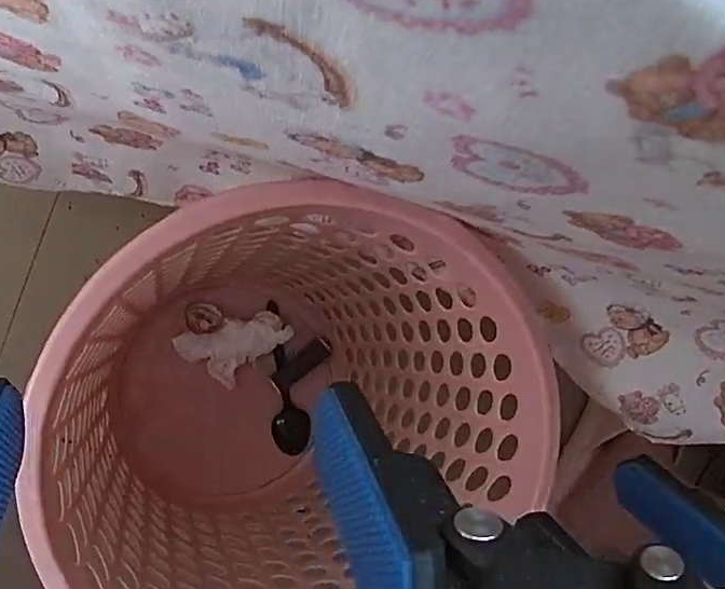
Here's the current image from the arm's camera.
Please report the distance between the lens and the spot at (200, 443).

461 millimeters.

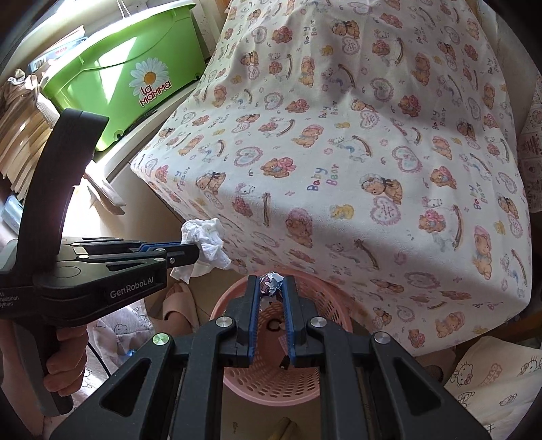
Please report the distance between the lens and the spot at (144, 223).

455 millimeters.

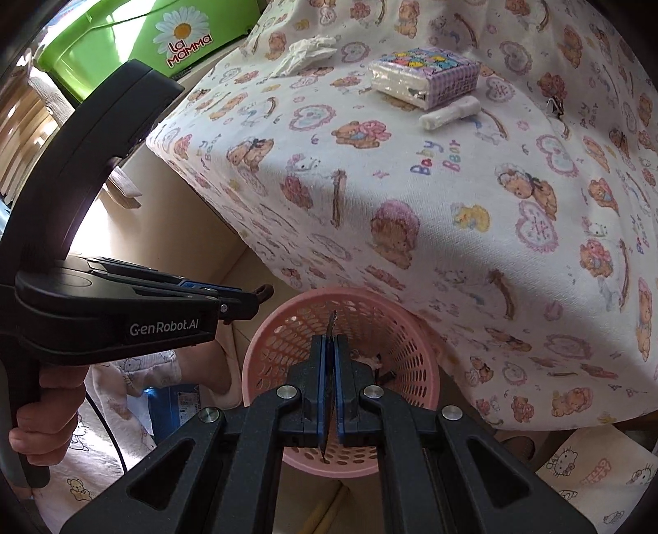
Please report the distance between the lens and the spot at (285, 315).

333 millimeters.

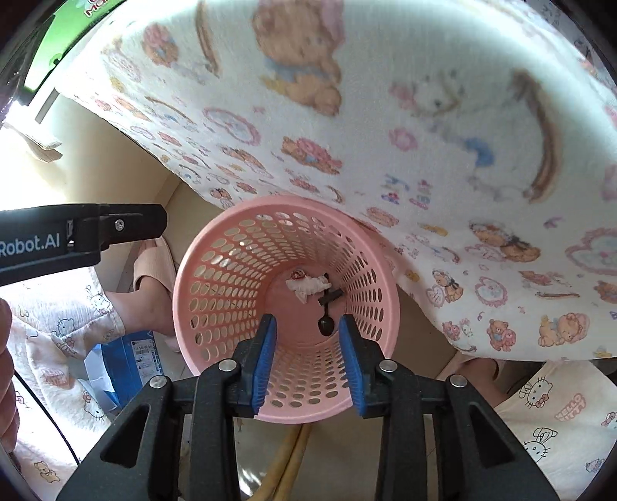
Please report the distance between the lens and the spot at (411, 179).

78 millimeters.

